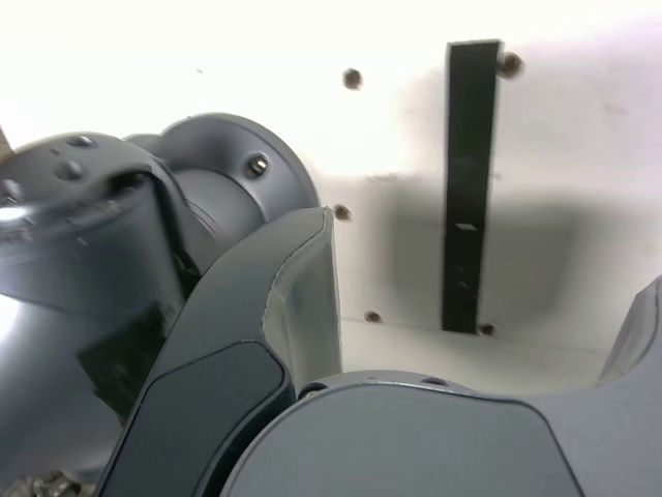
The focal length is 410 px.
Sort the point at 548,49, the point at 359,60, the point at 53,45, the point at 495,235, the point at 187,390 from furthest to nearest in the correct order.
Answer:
the point at 53,45, the point at 495,235, the point at 359,60, the point at 548,49, the point at 187,390

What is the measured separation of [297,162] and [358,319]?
104mm

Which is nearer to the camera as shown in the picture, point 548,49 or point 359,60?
point 548,49

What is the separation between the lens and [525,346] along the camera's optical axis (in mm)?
222

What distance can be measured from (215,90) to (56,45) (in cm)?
9.6

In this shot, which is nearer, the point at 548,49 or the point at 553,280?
the point at 548,49

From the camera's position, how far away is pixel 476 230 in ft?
0.64

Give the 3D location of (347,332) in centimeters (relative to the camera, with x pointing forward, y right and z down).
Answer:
(25.7, 1.2, 5.3)

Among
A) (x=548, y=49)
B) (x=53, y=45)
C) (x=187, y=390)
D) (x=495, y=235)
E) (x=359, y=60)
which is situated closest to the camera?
(x=187, y=390)

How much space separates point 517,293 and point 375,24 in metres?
0.14

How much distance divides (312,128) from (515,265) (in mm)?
120

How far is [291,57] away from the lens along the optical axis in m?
0.18

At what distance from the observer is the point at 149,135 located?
0.735 feet

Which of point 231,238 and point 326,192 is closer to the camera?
point 231,238

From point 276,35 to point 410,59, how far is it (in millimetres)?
60

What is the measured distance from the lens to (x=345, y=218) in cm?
21.5

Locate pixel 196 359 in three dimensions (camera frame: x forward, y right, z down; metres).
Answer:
(0.072, -0.024, 0.020)

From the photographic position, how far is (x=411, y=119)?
179 millimetres

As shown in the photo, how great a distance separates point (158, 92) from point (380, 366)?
0.682 ft

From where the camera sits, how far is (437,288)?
220 millimetres

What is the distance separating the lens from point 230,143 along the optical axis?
0.20m

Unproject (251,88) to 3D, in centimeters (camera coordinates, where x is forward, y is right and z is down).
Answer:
(19.4, -3.7, -7.7)

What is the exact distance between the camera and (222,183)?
0.628ft
